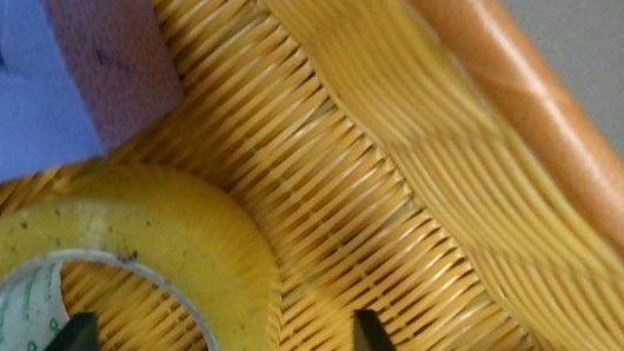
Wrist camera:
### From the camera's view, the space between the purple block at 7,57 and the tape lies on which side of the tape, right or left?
Left

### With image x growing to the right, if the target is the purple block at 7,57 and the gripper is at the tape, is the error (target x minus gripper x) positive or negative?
Negative

